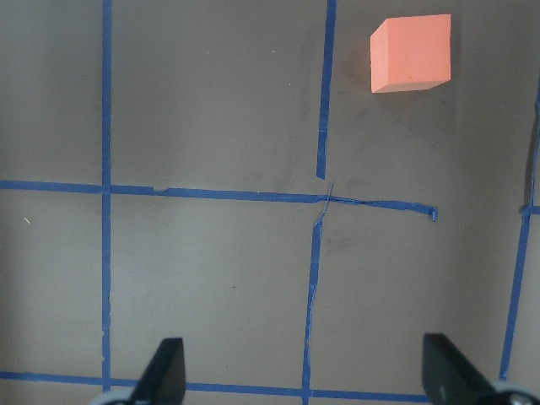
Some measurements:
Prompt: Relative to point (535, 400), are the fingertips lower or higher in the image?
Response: Higher

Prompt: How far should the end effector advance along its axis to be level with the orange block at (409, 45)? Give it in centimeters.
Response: Roughly 22.9 centimeters

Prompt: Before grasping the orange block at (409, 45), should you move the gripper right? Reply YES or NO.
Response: YES

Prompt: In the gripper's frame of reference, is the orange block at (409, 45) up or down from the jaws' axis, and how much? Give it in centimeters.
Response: 18.4 centimeters up

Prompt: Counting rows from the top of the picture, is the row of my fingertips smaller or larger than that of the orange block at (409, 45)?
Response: Larger

